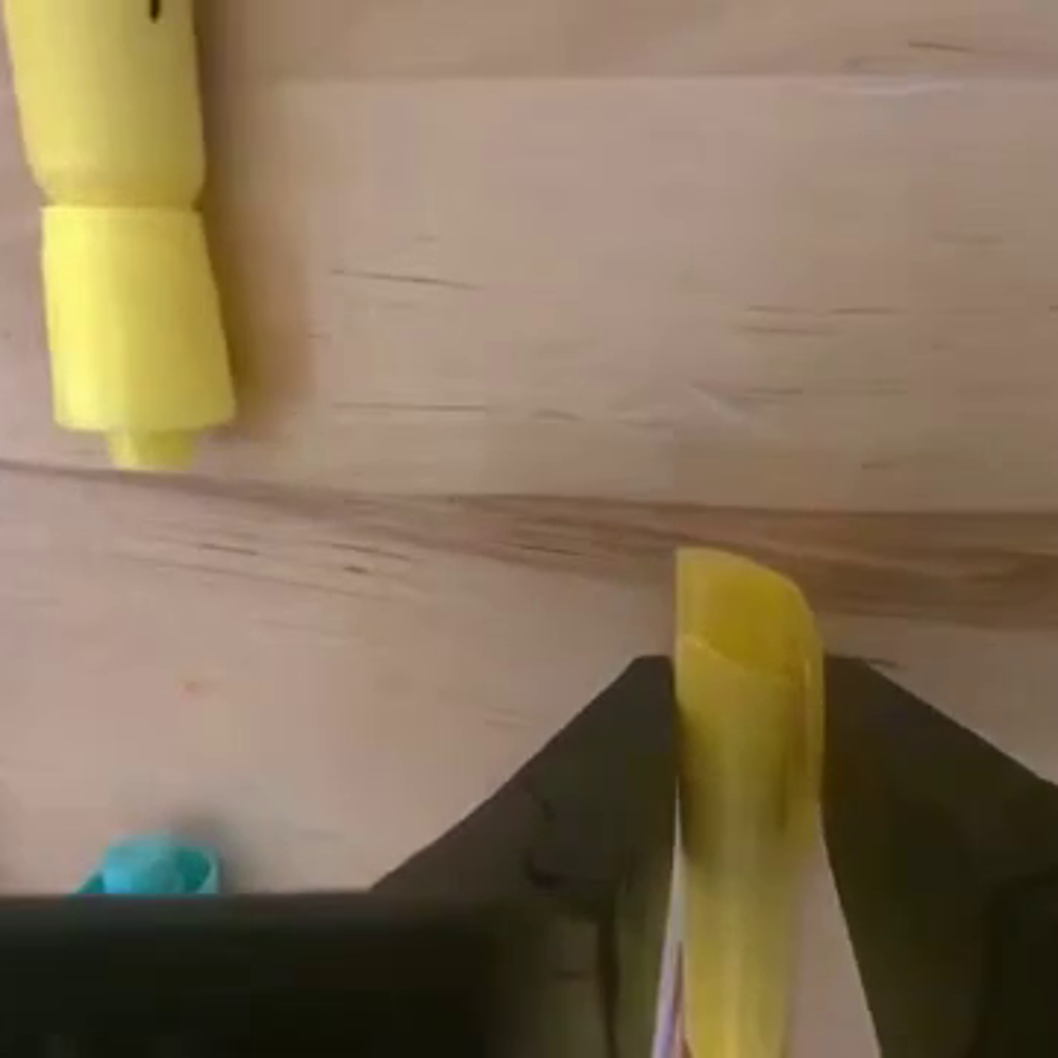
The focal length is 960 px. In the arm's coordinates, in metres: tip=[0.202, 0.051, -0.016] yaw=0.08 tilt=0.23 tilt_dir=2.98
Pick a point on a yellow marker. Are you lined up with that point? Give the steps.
Yellow marker: at (101, 48)
Where the gripper would land: (757, 697)
Gap right in the picture: about -0.064 m
Gap up in the picture: about 0.068 m
Picture right, in the arm's axes = (cos(yaw), sin(yaw)) = (cos(0.08), sin(0.08)) = (0.997, 0.080)
Picture up, in the arm's axes = (-sin(yaw), cos(yaw)) = (-0.080, 0.997)
Move = gap right * picture right + gap up * picture up = -0.064 * (0.997, 0.080) + 0.068 * (-0.080, 0.997) = (-0.069, 0.063) m
Target = tip + move = (0.202, 0.051) + (-0.069, 0.063) = (0.133, 0.114) m
Distance to move = sqrt((-0.069)^2 + 0.063^2) = 0.093 m
Lined up (within 0.02 m)? 0.093 >= 0.02, so no
